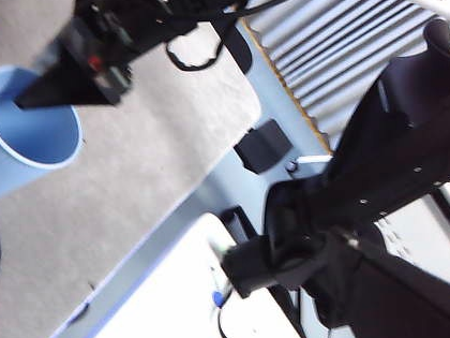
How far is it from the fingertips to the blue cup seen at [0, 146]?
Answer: 8.6 in from the fingertips.
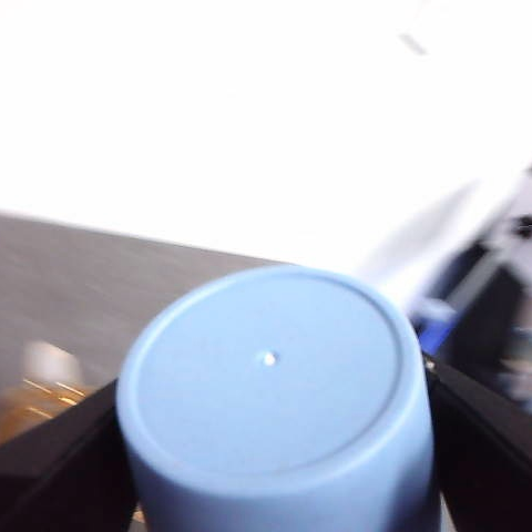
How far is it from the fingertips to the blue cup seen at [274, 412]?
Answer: 2.0 in from the fingertips.
